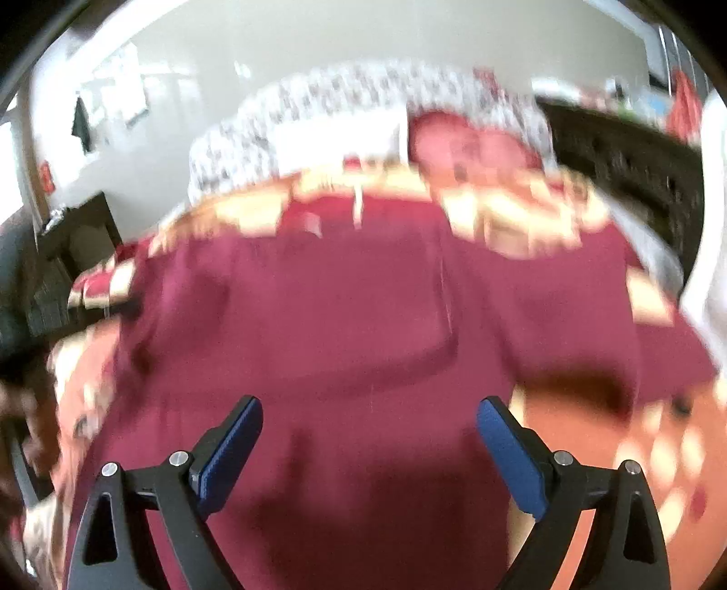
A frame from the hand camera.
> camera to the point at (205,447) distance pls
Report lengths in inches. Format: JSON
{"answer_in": 2.8}
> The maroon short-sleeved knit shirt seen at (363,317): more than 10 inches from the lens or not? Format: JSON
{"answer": false}
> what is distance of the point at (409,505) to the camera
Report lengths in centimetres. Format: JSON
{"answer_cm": 12.3}
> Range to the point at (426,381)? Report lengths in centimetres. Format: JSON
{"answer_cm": 16.9}
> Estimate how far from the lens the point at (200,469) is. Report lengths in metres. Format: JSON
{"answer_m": 0.062}
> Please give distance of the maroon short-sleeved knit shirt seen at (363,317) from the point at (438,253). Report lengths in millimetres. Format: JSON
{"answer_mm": 92}
